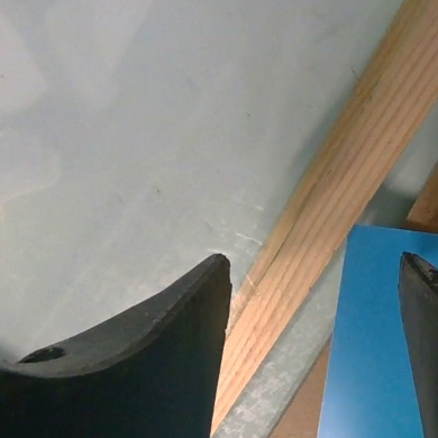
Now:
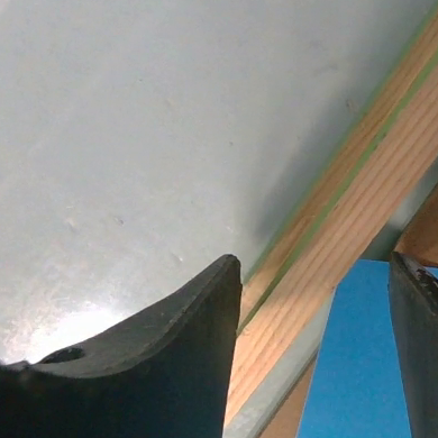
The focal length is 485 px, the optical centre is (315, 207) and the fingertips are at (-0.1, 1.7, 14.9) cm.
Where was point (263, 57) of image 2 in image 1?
[269, 30]
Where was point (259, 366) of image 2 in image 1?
[271, 327]
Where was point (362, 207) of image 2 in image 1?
[356, 168]
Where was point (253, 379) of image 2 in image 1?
[266, 339]
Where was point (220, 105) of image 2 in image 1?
[236, 79]
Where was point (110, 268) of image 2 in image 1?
[156, 237]
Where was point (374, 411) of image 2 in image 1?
[398, 383]
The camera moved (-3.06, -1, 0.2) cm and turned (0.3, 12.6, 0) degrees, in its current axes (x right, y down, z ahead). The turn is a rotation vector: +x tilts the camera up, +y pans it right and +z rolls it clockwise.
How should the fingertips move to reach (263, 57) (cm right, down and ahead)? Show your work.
Match in image 1: (269, 30)
Lens distortion: small
With the camera's turn undone = (269, 30) rotated by (-0.3, -12.6, 0) degrees = (157, 25)
Parallax in x = 157 - 263 = -106 px
Pixels from centre = 157 - 315 = -158 px
Depth = (focal length * move right - pixels from centre * move ahead) / parallax = (485 * (-3.06) - (-158) * 0.2) / (-106) = (-1484.1 - (-31.6)) / (-106) = -1452.5 / (-106) = 13.7 cm
Right of the camera = (x - centre x) * depth / focal length = (263 - 315) * 13.7 / 485 = -1.5 cm
Down from the camera = (y - centre y) * depth / focal length = (57 - 207) * 13.7 / 485 = -4.2 cm
From the fingertips = (right, down, depth) - fingertips = (-1.5, -4.2, 13.7) - (-0.1, 1.7, 14.9) = (-1.4, -5.9, -1.2) cm
Between the fingers? no
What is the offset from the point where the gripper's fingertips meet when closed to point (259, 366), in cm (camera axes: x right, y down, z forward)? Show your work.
Match in image 1: (271, 327)
Lens distortion: small
With the camera's turn undone = (271, 327) rotated by (-0.3, -12.6, 0) degrees = (159, 335)
Parallax in x = 159 - 259 = -100 px
Pixels from centre = 159 - 315 = -156 px
Depth = (focal length * move right - pixels from centre * move ahead) / parallax = (485 * (-3.06) - (-156) * 0.2) / (-100) = (-1484.1 - (-31.2)) / (-100) = -1452.9 / (-100) = 14.5 cm
Right of the camera = (x - centre x) * depth / focal length = (259 - 315) * 14.5 / 485 = -1.7 cm
Down from the camera = (y - centre y) * depth / focal length = (366 - 207) * 14.5 / 485 = 4.8 cm
From the fingertips = (right, down, depth) - fingertips = (-1.7, 4.8, 14.5) - (-0.1, 1.7, 14.9) = (-1.6, 3.1, -0.4) cm
Between the fingers? maybe
